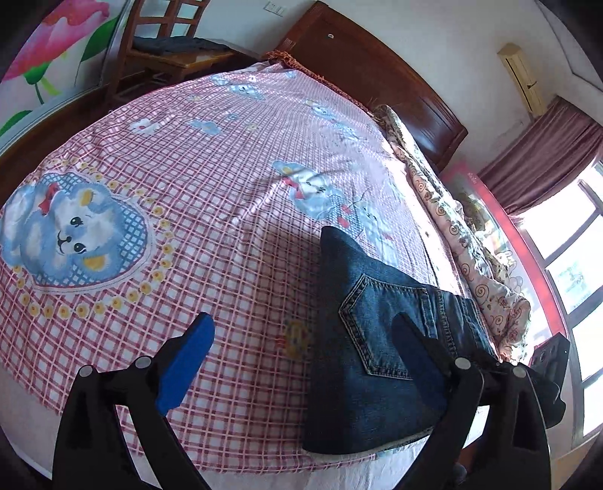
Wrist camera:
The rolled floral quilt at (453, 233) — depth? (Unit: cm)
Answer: 77.1
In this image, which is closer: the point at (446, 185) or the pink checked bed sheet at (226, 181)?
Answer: pink checked bed sheet at (226, 181)
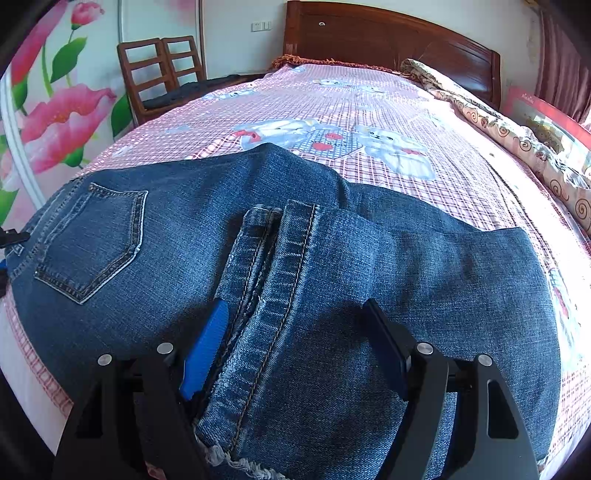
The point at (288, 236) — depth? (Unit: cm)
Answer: 12.2
